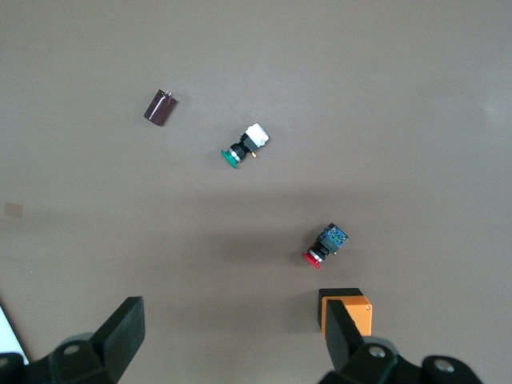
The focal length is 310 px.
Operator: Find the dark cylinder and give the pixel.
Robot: (x=161, y=108)
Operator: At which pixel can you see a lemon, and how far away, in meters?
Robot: I'd need a view that shows the lemon, and this one doesn't.
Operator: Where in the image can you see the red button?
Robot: (x=325, y=245)
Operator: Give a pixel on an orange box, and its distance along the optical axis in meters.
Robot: (x=360, y=317), 0.512 m
